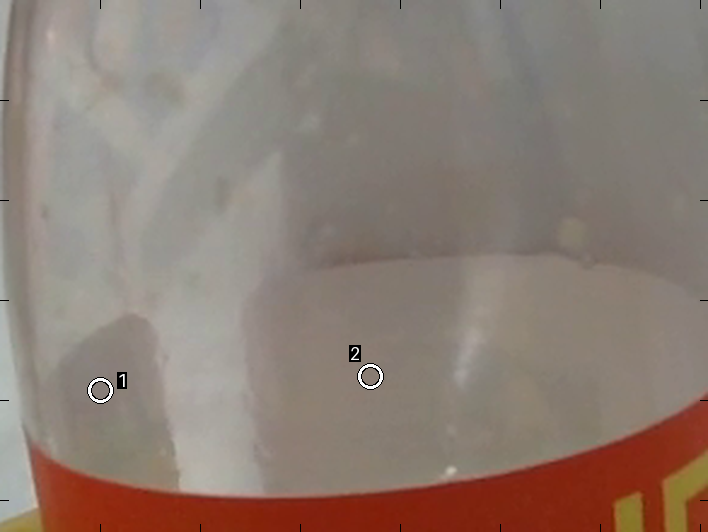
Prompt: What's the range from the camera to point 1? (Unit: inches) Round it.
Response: 3 in

